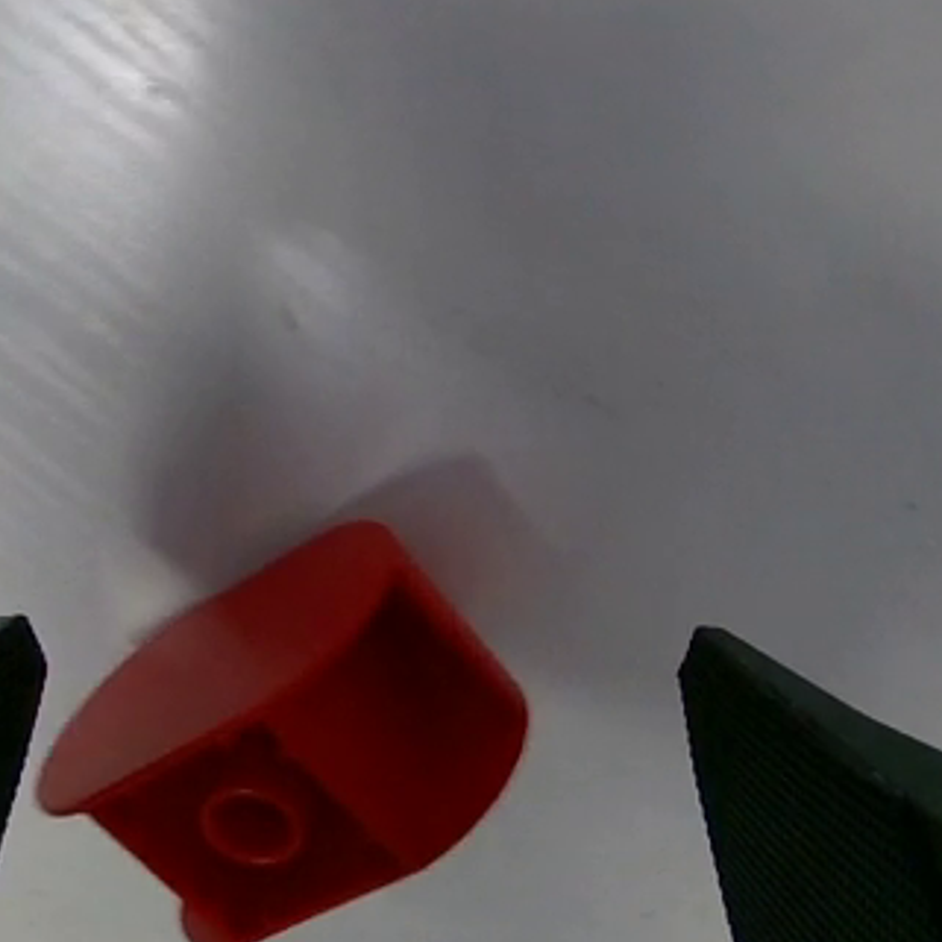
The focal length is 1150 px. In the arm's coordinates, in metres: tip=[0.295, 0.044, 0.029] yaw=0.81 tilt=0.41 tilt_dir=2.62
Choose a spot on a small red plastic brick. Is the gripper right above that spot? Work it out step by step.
Small red plastic brick: pixel (309, 735)
Where the gripper would land: (355, 642)
Gap right in the image ≈ -0.003 m
Gap up in the image ≈ -0.001 m
Image right, in the arm's axes = (cos(yaw), sin(yaw)) = (cos(0.81), sin(0.81)) = (0.689, 0.724)
Image up, in the arm's axes = (-sin(yaw), cos(yaw)) = (-0.724, 0.689)
Move = gap right × image right + gap up × image up = -0.003 × (0.689, 0.724) + (-0.001) × (-0.724, 0.689) = (-0.001, -0.003) m
Target = tip + move = (0.295, 0.044) + (-0.001, -0.003) = (0.294, 0.041) m
Distance to move = √((-0.001)² + (-0.003)²) = 0.003 m
Lined up (within 0.02 m)? 0.003 < 0.02, so yes
